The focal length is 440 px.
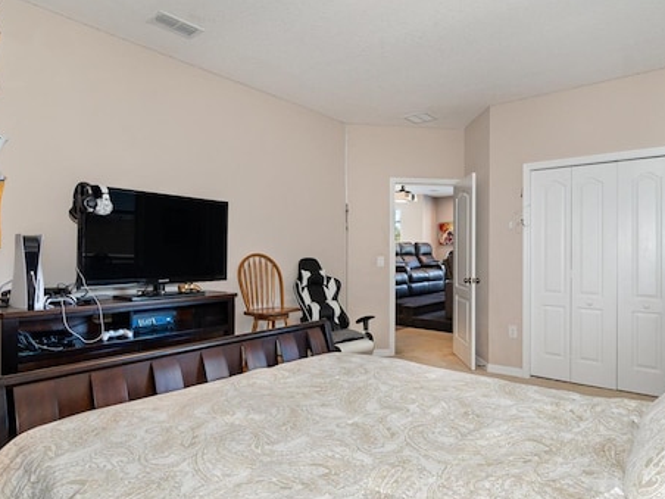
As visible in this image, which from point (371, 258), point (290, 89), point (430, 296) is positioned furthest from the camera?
point (430, 296)

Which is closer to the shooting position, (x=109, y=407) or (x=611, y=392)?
(x=109, y=407)

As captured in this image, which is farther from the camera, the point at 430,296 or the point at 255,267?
the point at 430,296

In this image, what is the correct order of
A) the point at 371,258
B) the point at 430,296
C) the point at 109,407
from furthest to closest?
the point at 430,296 → the point at 371,258 → the point at 109,407

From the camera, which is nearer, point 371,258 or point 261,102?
point 261,102

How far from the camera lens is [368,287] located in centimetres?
519

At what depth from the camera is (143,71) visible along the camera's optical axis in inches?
138

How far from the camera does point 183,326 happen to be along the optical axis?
3234mm

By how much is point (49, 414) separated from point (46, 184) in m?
1.98

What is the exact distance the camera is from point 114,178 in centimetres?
333

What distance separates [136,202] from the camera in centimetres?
312

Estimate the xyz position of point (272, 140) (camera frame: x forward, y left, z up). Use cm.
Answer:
(445, 56, 106)

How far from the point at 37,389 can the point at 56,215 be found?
185 centimetres

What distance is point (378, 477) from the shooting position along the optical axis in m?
0.99

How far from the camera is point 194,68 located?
382cm

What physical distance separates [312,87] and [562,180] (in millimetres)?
2494

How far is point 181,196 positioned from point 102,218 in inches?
28.2

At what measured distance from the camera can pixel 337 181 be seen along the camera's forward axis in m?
5.12

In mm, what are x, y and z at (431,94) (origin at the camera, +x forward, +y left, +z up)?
(4201, -963, 1471)

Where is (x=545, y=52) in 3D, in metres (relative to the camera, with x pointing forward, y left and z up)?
(3.25, -1.62, 1.49)

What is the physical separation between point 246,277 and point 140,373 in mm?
2364

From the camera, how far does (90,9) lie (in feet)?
9.93

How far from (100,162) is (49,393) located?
213cm
